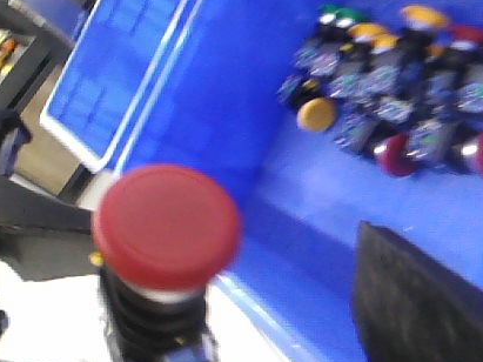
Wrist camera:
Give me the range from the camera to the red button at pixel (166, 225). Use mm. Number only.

149

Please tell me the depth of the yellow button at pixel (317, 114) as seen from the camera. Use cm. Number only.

59.7

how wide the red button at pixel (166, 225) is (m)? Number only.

0.037

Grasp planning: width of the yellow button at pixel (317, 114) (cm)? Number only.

3.9

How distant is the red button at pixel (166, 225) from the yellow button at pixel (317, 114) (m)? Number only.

0.477

